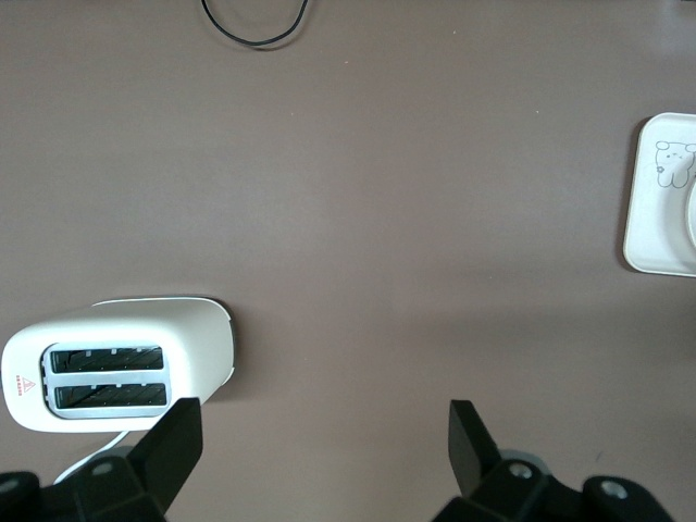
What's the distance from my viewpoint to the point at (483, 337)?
approx. 61.1 cm
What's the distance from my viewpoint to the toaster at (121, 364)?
approx. 48.2 cm
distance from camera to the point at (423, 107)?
approx. 59.1 cm
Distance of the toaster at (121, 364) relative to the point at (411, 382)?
approx. 38.2 cm
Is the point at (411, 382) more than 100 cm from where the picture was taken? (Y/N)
N
